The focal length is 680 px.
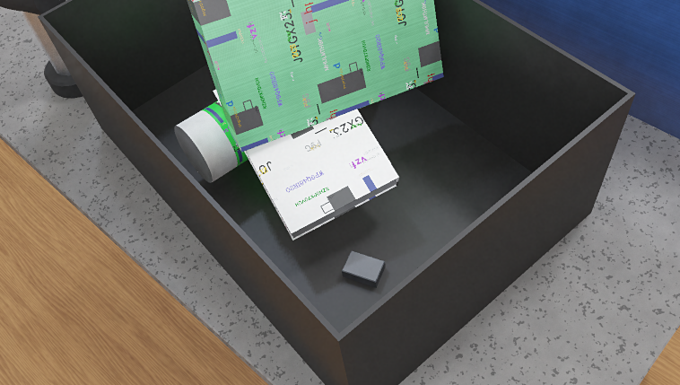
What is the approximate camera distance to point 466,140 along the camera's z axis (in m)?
0.964

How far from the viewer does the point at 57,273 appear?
5.978 ft

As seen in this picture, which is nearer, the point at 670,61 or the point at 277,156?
the point at 277,156

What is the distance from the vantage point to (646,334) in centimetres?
78.1

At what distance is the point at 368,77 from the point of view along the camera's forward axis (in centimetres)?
84.9

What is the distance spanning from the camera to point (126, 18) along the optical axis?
0.952m

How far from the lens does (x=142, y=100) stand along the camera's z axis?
1060 mm

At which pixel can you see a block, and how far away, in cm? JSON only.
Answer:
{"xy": [363, 268], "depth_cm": 84.1}

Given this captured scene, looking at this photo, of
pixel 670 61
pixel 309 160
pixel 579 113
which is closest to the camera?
pixel 579 113

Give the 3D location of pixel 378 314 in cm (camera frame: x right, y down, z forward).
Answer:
(3.3, 10.7, 59.7)

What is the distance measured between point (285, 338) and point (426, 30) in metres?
0.415

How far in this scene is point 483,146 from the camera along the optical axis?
95.5cm

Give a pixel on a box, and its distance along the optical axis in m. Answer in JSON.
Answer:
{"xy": [312, 48], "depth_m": 0.804}

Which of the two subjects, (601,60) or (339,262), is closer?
(339,262)

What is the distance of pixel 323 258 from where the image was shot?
0.873 meters

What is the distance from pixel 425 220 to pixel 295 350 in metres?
0.240

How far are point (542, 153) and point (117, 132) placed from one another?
561 mm

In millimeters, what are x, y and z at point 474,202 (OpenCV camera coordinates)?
(177, 13, 903)

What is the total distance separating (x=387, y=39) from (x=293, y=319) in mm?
364
